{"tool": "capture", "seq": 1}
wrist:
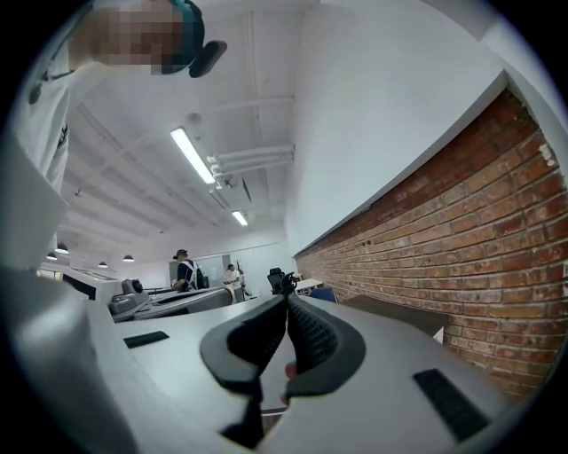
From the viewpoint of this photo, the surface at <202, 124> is 165 cm away.
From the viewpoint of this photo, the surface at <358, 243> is 109 cm away.
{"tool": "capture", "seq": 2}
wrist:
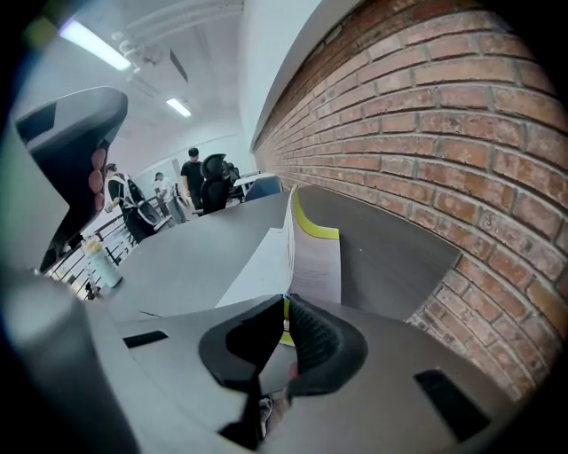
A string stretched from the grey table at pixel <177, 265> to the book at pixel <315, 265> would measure 41 cm.
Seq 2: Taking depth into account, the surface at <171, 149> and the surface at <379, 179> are 559 cm apart.
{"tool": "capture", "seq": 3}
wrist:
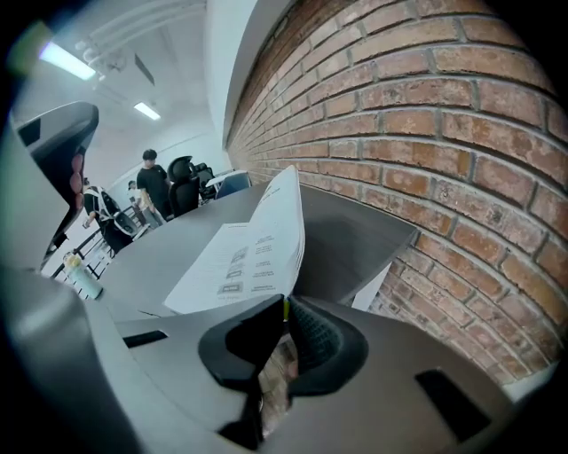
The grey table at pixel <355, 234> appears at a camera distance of 26 cm.
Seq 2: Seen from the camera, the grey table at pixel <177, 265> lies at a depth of 35 cm.
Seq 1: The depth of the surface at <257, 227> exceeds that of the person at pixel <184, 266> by 335 cm.
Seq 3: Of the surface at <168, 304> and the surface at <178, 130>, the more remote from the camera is the surface at <178, 130>.
